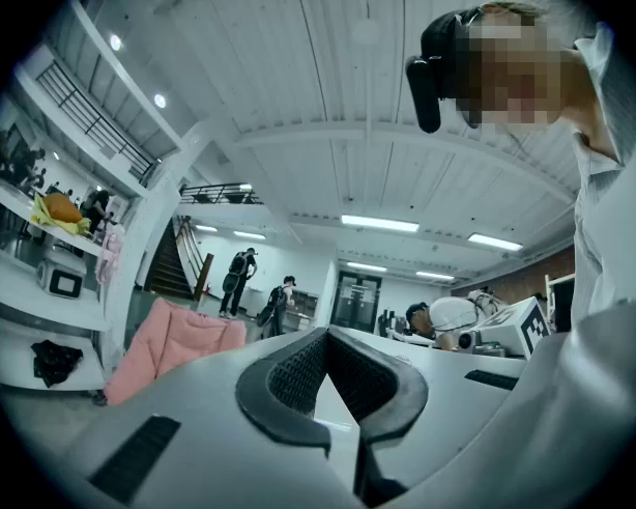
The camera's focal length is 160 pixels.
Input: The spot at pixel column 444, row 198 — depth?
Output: 1.83 metres.
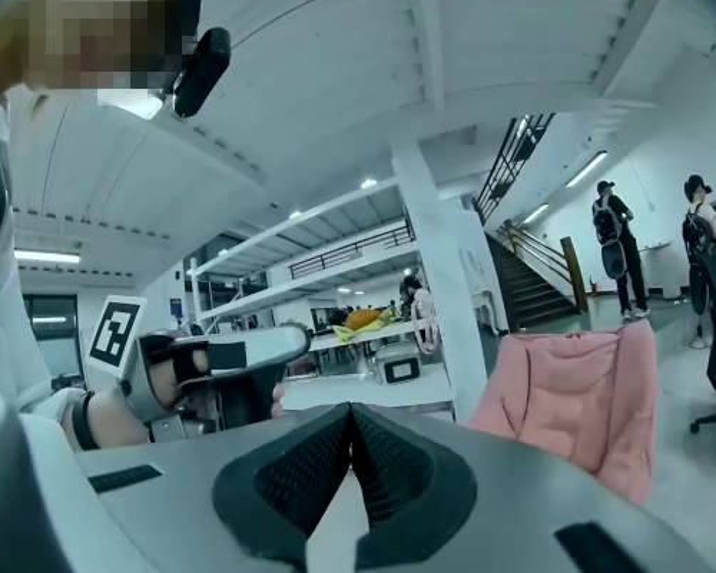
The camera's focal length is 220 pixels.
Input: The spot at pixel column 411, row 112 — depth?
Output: 1.68 metres.
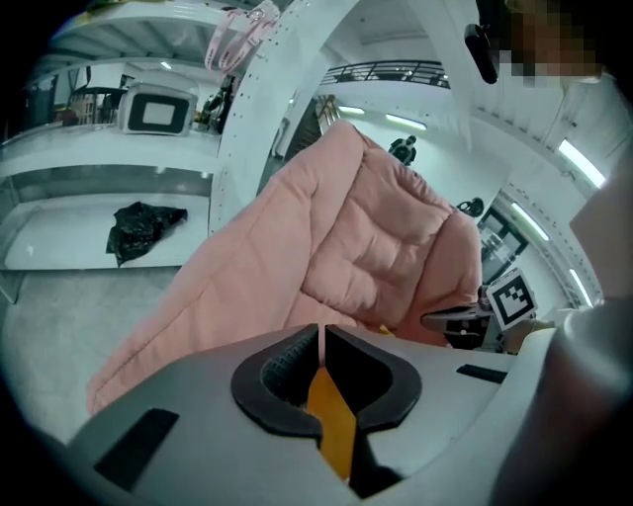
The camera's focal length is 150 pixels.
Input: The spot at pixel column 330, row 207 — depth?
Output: 0.36 metres.
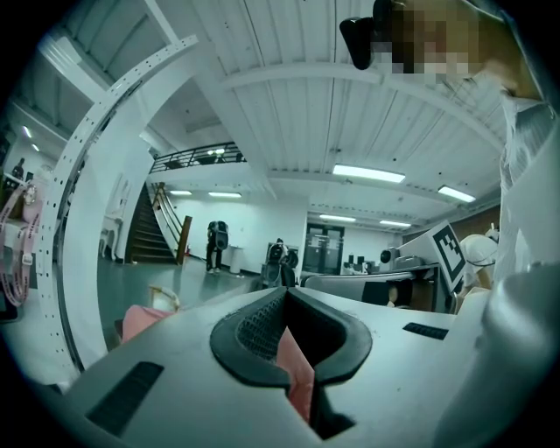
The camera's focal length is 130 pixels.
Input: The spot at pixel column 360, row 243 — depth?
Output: 4.53 metres.
